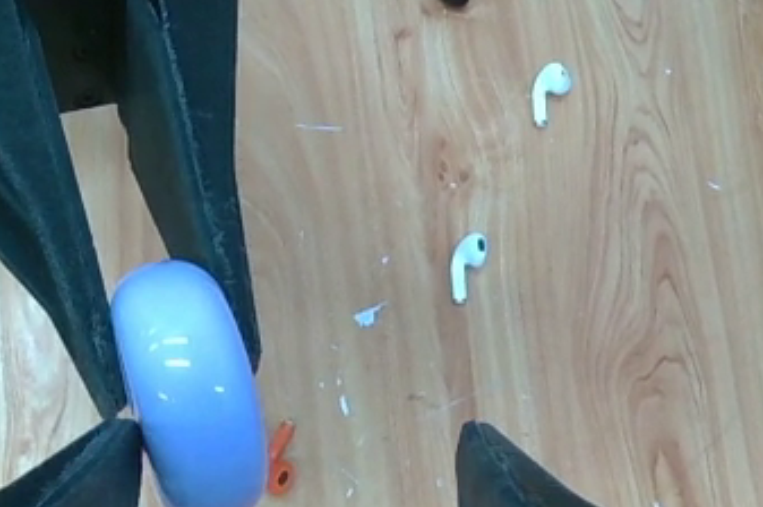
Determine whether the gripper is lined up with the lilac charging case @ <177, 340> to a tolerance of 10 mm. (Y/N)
N
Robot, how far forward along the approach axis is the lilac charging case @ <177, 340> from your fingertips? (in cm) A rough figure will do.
Looking down the gripper's axis, the fingertips are behind the lilac charging case @ <177, 340> by 1 cm.
